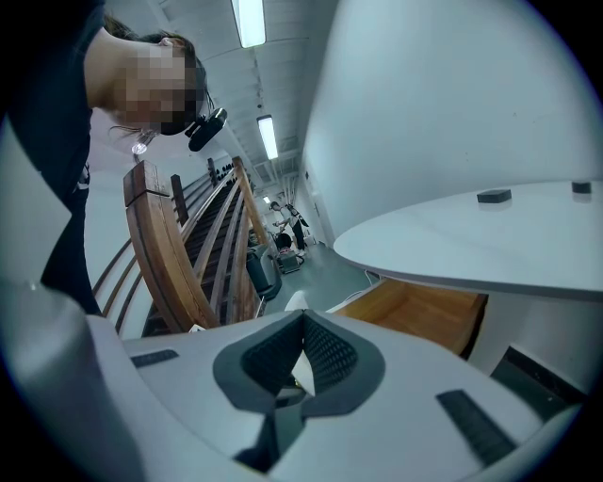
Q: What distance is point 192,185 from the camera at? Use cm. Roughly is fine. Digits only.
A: 282
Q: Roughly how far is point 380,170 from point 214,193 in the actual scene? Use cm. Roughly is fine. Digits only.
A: 134
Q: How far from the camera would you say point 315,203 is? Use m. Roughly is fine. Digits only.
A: 3.22
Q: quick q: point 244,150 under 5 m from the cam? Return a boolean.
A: True
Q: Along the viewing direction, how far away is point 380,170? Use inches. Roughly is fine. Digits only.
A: 35
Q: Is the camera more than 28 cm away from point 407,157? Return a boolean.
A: True
